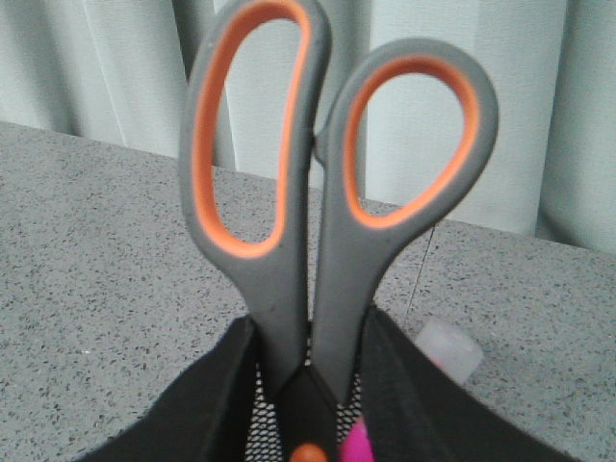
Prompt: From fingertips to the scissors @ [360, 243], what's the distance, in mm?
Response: About 34 mm.

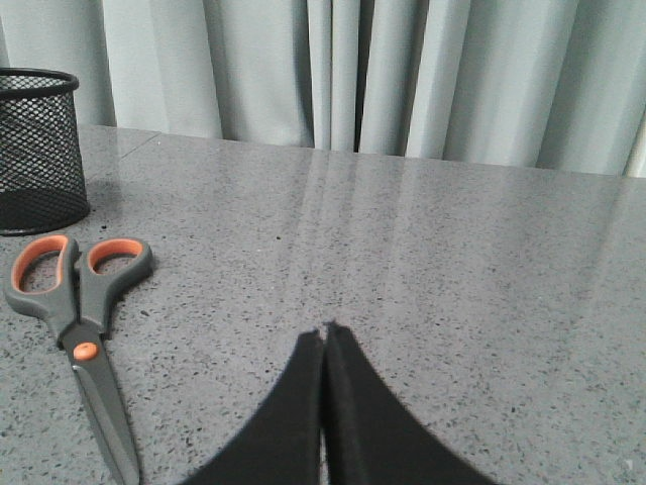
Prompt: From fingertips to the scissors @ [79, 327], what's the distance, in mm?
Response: About 174 mm.

